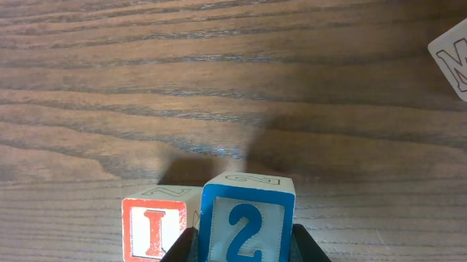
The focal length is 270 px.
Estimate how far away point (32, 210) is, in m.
0.16
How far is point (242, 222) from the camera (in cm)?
8.2
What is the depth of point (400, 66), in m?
0.12
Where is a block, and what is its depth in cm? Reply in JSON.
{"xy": [247, 204], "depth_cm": 8.2}
